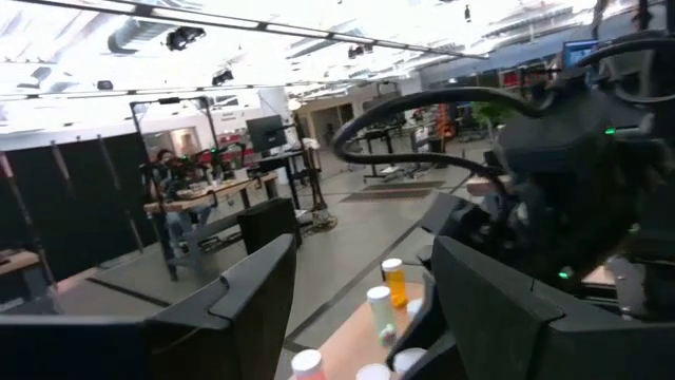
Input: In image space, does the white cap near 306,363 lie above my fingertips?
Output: no
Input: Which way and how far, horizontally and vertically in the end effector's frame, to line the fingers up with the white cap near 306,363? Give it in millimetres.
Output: left 39mm, then down 179mm
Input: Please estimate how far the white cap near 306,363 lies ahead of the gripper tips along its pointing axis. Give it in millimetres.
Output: 125mm
